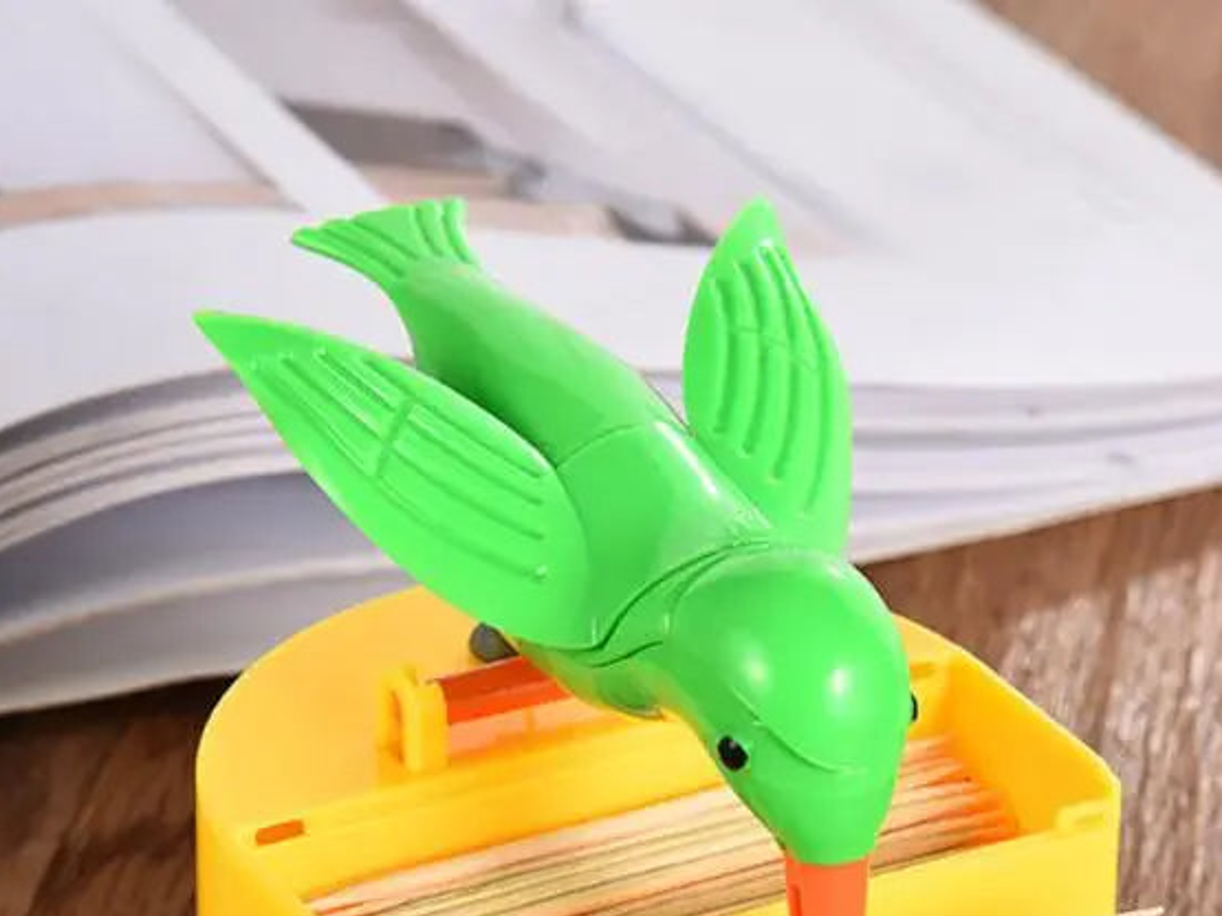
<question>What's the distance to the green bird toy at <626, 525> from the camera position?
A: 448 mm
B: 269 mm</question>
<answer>A</answer>
